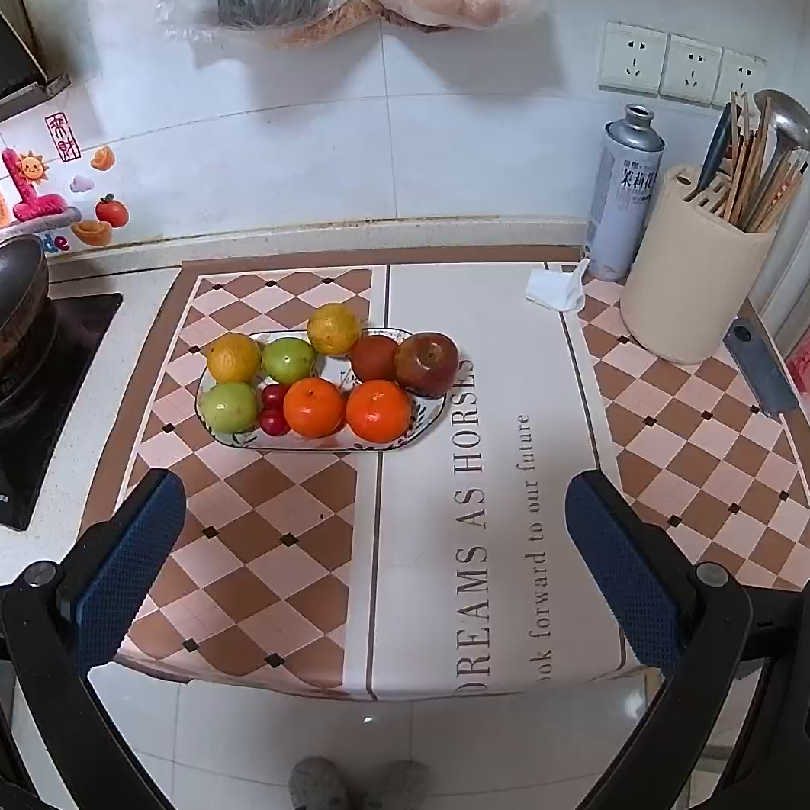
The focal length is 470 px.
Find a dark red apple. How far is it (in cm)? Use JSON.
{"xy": [428, 363], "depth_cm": 44.7}
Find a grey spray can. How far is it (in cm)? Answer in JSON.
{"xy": [624, 192], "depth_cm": 50.3}
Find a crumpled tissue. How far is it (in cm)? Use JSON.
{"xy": [556, 287], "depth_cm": 59.4}
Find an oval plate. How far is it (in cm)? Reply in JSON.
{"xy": [425, 417], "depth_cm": 47.6}
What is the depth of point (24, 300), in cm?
47.2
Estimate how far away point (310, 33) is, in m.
0.42
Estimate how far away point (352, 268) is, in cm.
66.9
